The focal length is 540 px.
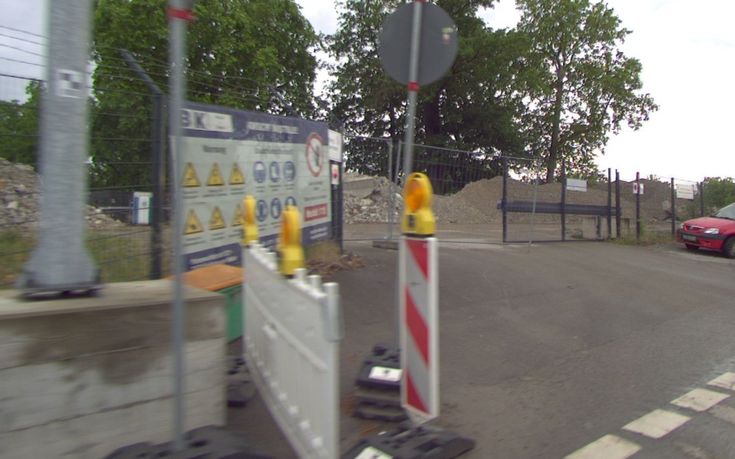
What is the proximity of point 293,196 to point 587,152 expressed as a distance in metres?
47.7

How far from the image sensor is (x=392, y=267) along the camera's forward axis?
8495 mm

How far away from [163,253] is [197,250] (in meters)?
3.38

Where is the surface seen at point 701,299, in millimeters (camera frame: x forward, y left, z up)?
(8152, -5239, -1060)

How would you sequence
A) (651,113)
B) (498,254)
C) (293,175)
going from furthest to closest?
(651,113)
(498,254)
(293,175)

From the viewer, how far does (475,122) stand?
43.9 meters

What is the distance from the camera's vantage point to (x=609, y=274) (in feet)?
31.6

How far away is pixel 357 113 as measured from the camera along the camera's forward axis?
44.2m

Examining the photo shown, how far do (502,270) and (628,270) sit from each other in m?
3.00

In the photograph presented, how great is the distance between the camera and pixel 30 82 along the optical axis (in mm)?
61457

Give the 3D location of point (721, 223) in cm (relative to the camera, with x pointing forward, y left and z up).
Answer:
(1397, -963, 15)

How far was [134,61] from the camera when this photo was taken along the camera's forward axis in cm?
527

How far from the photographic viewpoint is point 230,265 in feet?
20.2

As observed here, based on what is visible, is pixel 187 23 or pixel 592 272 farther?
pixel 592 272

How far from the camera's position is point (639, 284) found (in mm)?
9047

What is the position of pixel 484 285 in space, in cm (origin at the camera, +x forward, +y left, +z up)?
(805, -177, -81)

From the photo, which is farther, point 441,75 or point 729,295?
point 729,295

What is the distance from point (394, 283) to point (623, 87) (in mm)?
40242

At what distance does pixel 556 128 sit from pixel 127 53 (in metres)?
43.9

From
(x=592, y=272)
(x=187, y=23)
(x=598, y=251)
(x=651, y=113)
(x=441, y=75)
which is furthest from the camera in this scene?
(x=651, y=113)

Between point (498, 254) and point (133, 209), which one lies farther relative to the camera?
point (498, 254)

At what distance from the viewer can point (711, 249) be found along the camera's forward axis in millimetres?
14973

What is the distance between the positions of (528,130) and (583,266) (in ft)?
130
